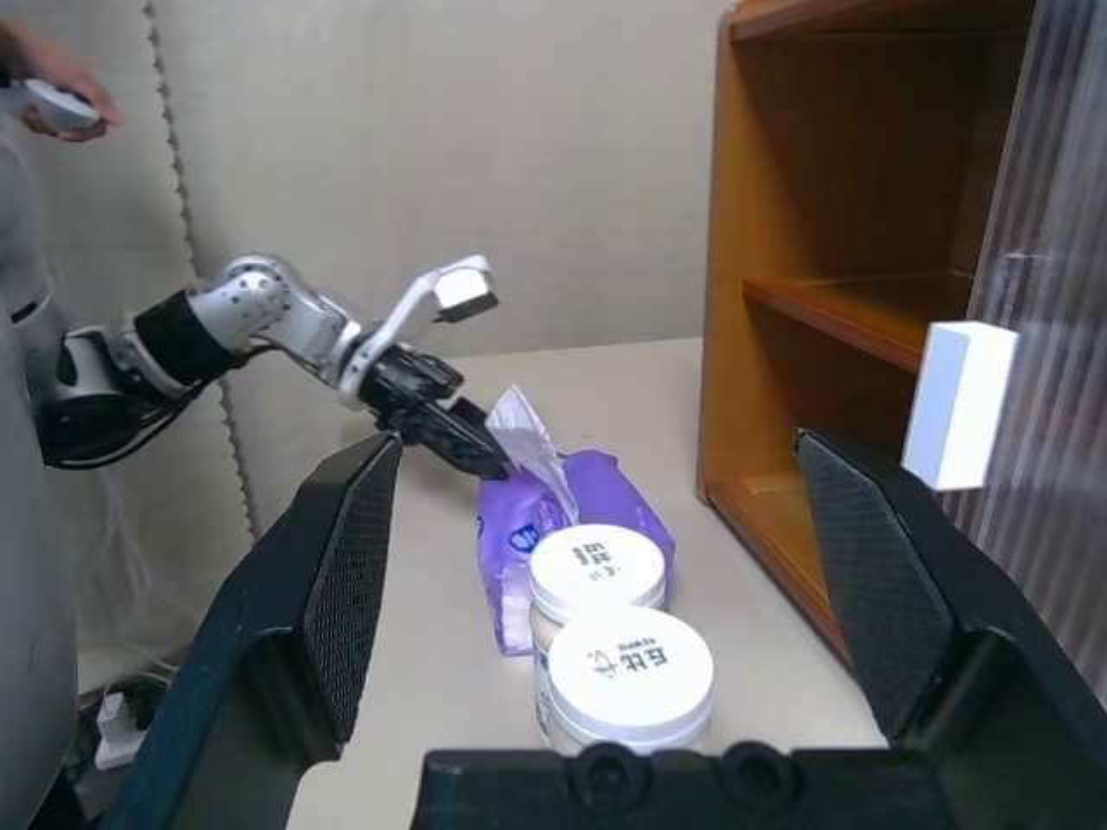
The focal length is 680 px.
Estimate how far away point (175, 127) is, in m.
0.880
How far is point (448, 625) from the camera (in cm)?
37.5
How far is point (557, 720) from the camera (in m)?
0.216
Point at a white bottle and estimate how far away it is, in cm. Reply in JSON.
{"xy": [632, 670], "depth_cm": 21.6}
